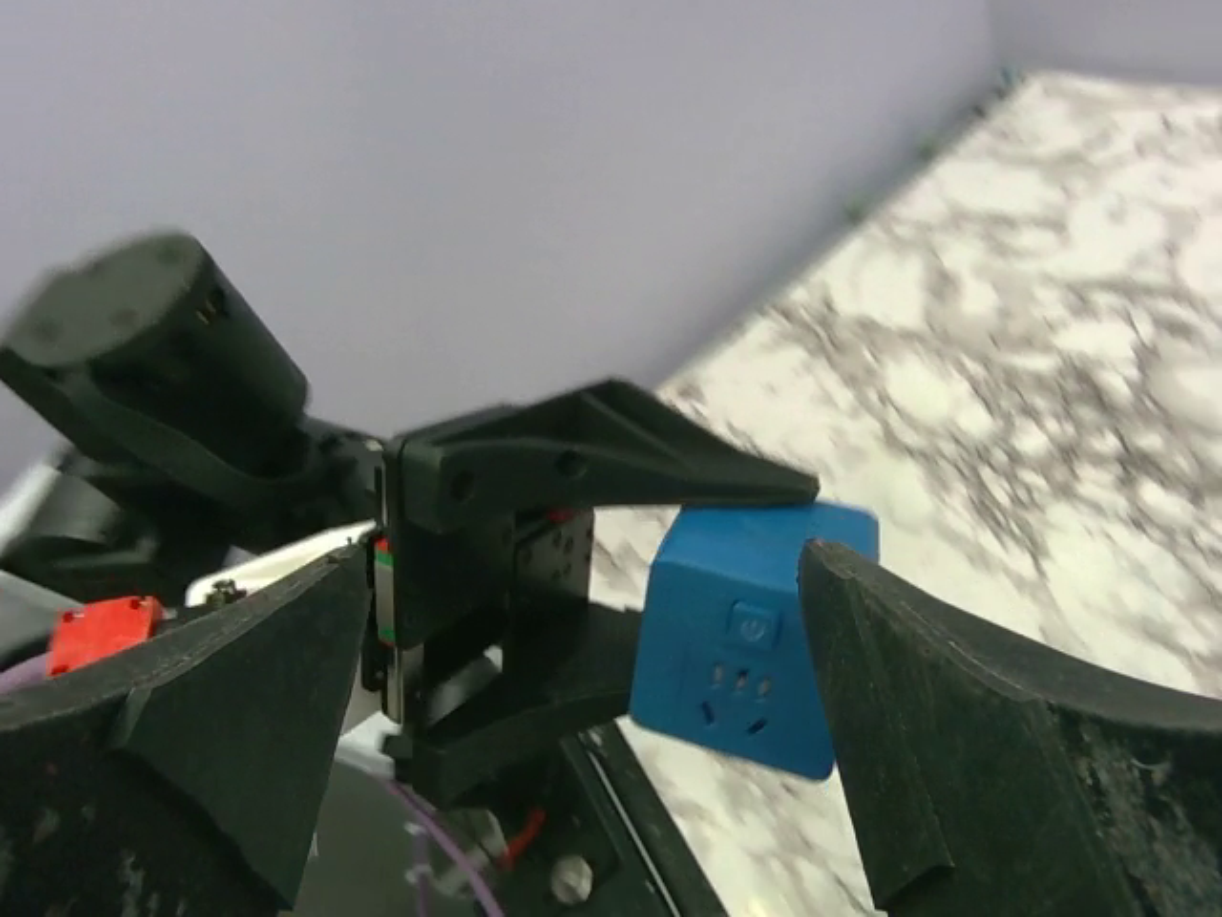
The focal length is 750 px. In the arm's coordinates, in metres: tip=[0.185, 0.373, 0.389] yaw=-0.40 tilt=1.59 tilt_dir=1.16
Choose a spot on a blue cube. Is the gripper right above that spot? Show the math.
Blue cube: pixel (722, 682)
Spot straight below the gripper: (730, 703)
Gap right in the picture ≈ -0.001 m
Gap up in the picture ≈ 0.004 m
Picture right, in the arm's axes = (cos(yaw), sin(yaw)) = (cos(-0.40), sin(-0.40)) = (0.921, -0.389)
Picture up, in the arm's axes = (-sin(yaw), cos(yaw)) = (0.389, 0.921)
Move = gap right · picture right + gap up · picture up = -0.001 · (0.921, -0.389) + 0.004 · (0.389, 0.921) = (0.001, 0.004) m
New position = tip + move = (0.185, 0.373) + (0.001, 0.004) = (0.186, 0.377) m
Distance to move = √(0.001² + 0.004²) = 0.004 m
Lined up (within 0.02 m)? 0.004 < 0.02, so yes
